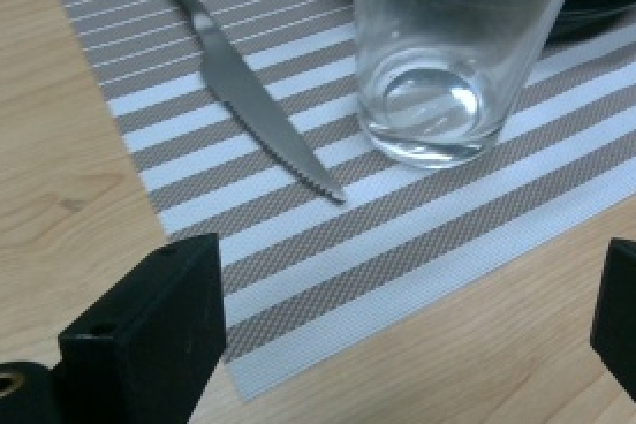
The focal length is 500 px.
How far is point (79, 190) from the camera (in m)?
0.198
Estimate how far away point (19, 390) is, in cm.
6.3
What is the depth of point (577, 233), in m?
0.196
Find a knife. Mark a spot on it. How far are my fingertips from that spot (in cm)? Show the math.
Where the fingertips would meet: at (409, 280), depth ≈ 11.2 cm
Knife: at (236, 86), depth ≈ 22.5 cm
Forward = object depth − fingertip depth = 22.5 − 11.2 = 11.3 cm
Right of the fingertips ≈ -6.7 cm
Down from the fingertips ≈ -8.1 cm
Distance = √(forward² + right² + down²) = √(11.3² + (-6.7)² + (-8.1)²) = 15.4 cm
